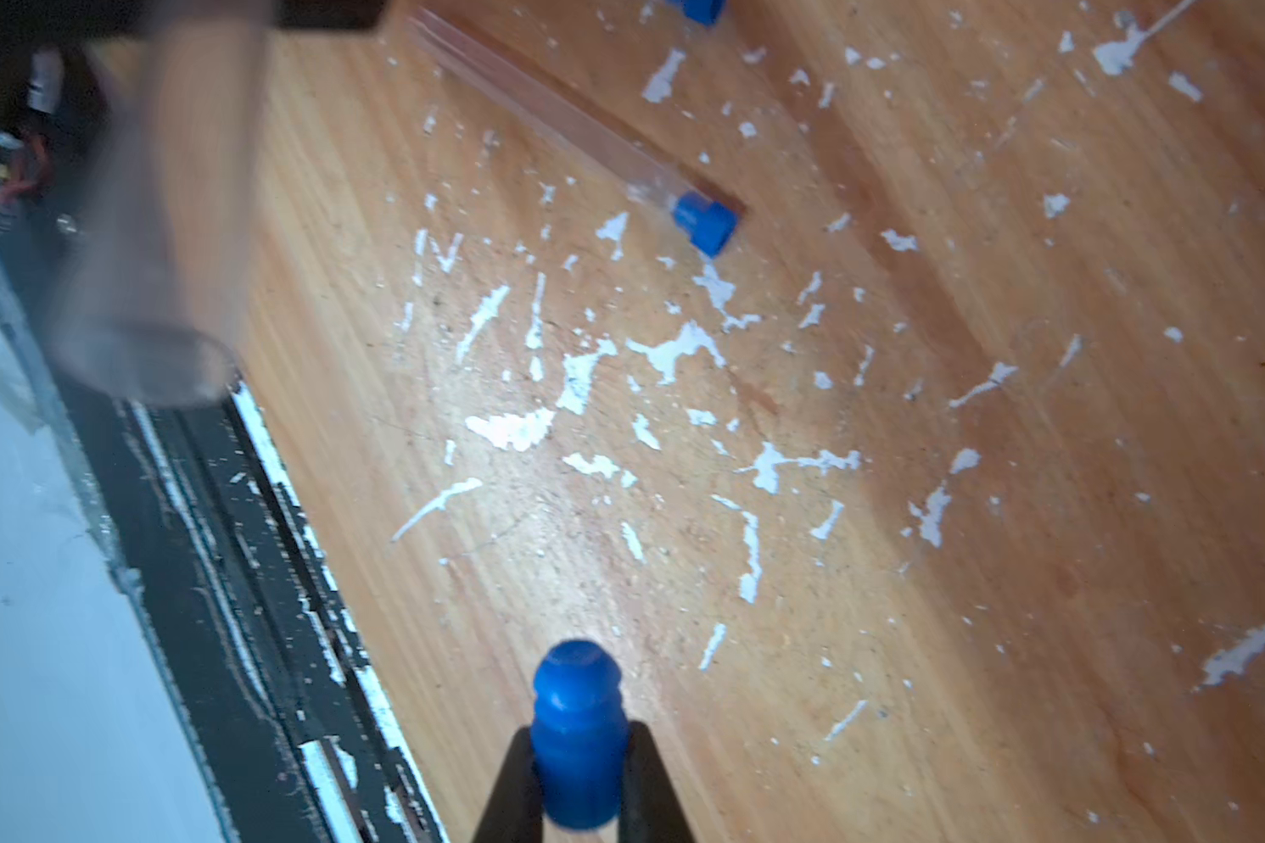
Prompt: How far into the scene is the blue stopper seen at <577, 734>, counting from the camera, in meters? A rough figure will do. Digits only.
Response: 0.08

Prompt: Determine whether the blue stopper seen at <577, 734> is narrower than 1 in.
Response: yes

